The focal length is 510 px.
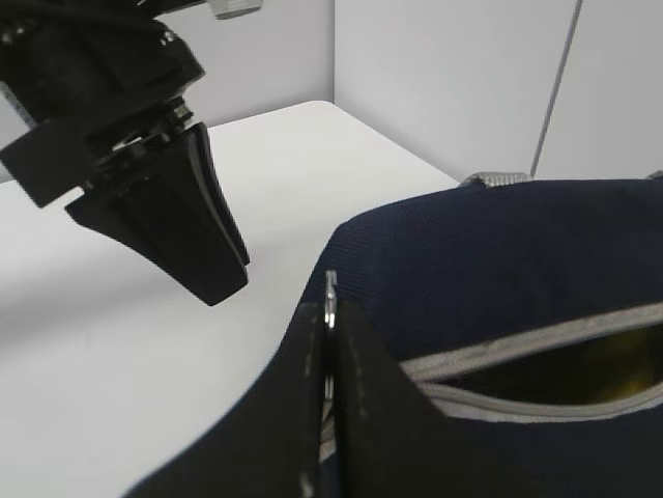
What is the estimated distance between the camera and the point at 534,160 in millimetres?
524

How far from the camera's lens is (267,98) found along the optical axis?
2.546 feet

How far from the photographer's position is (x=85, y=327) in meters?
0.436

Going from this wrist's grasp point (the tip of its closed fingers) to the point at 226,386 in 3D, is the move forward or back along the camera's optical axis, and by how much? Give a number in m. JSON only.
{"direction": "forward", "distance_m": 0.262}

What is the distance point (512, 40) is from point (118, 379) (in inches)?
18.39

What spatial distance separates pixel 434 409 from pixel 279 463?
26 millimetres

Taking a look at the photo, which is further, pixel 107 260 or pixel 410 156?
pixel 410 156

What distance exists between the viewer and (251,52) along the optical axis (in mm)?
720

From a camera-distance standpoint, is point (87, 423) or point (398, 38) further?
point (398, 38)

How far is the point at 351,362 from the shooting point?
89 millimetres

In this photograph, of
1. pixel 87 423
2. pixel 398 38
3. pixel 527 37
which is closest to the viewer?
pixel 87 423

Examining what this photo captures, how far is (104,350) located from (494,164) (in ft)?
1.427

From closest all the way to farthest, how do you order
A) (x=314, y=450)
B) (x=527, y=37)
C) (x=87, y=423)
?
(x=314, y=450), (x=87, y=423), (x=527, y=37)

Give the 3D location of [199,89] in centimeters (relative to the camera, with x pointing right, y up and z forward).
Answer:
(-18.6, 19.4, 70.6)

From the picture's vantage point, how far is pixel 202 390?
38.1cm

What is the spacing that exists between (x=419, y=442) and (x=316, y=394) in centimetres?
2.0

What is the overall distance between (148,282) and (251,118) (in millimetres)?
362

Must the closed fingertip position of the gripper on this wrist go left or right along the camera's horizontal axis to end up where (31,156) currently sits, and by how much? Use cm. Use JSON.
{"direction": "left", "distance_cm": 11.0}

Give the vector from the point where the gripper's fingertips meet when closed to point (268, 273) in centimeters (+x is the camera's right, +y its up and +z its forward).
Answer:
(-6.1, -1.6, 36.5)

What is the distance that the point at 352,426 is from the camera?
2.82 inches

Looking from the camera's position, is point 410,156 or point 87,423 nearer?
point 87,423

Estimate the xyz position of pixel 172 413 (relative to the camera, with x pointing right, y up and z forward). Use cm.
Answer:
(-11.6, -13.1, 36.6)

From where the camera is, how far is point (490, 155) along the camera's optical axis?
0.574 m

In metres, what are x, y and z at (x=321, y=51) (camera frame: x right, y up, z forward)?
(-0.019, 0.275, 0.785)

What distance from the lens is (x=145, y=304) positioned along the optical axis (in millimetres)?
456

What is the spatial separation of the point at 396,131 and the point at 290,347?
65.5 centimetres

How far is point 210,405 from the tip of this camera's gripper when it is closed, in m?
0.284
